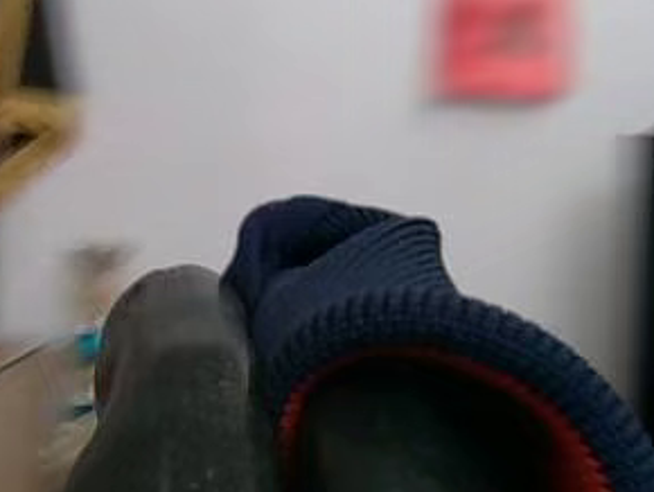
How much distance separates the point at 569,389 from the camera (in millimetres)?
64

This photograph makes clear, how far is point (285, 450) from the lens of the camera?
0.215 ft

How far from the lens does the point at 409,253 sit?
82 millimetres

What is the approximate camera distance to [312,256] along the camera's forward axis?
3.54 inches

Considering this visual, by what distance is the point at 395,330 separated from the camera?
0.212ft

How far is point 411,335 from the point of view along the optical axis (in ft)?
0.212

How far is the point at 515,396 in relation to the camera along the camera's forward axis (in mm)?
65
